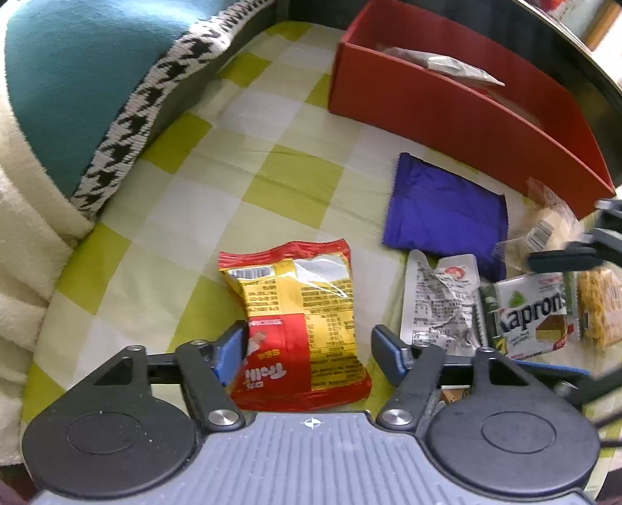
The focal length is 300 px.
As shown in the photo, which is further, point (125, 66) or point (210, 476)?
point (125, 66)

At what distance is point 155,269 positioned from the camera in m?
0.168

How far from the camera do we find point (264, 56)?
0.261m

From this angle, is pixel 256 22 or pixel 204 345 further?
pixel 256 22

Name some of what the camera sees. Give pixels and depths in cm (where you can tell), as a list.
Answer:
- purple packet (443, 209): 20.1 cm
- wrapped round pastry (550, 229): 17.8 cm
- teal cushion (76, 75)
- red box (451, 111): 18.8 cm
- wafer pack (530, 316): 15.6 cm
- yellow snack (601, 308)

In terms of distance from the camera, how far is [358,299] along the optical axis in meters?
0.178

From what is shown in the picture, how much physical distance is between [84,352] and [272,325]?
0.427 ft

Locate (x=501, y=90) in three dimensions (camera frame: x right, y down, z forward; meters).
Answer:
(0.249, -0.215, 0.283)

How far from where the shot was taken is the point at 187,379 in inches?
2.91

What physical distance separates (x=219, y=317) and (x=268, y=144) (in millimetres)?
131

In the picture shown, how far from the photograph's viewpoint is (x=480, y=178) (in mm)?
226

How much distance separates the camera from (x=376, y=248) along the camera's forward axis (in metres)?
0.191

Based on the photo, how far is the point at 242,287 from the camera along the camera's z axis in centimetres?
15.0

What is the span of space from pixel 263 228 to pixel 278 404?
0.107 metres

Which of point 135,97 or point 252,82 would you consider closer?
point 135,97

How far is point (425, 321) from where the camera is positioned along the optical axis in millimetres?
176

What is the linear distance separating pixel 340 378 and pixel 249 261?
83 millimetres

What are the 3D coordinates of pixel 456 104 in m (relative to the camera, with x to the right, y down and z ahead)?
(0.108, -0.111, 0.180)
